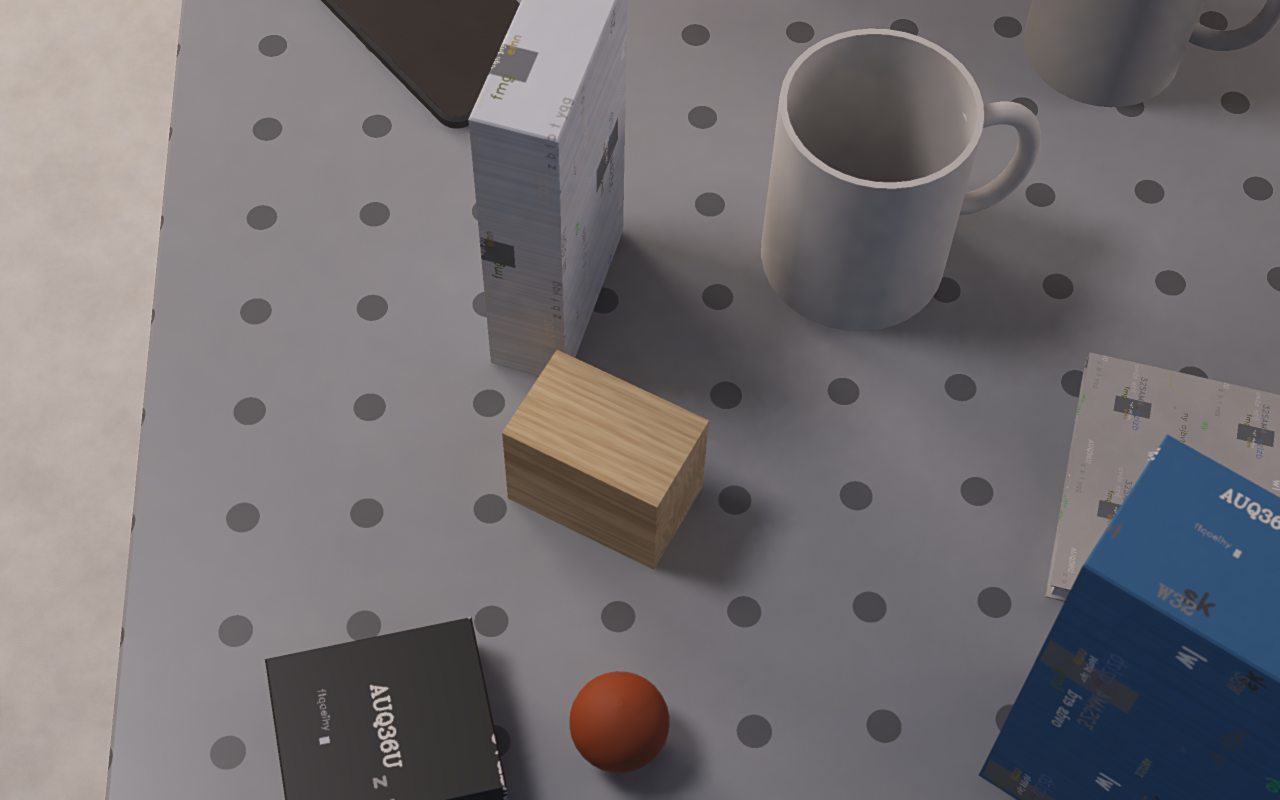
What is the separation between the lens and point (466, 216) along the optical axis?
90.8cm

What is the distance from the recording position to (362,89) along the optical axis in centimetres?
94.7

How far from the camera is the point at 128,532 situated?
5.997ft

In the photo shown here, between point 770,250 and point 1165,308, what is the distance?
0.187 m

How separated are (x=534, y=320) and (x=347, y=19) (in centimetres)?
23.1

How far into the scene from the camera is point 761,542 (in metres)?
0.823

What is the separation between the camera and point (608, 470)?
77.4 cm

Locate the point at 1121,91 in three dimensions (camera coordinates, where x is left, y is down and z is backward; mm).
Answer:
(-236, -151, -940)

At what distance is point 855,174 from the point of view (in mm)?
914

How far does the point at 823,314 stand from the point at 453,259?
174mm

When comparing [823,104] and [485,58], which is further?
[485,58]

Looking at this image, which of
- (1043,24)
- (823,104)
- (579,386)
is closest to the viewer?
(579,386)

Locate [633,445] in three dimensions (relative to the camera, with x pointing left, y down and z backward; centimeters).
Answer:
(0.3, 1.9, -78.0)

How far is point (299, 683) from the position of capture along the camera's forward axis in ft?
2.485

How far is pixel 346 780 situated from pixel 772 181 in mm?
316

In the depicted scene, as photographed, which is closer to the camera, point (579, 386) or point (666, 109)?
point (579, 386)

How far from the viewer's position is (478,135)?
72.4cm
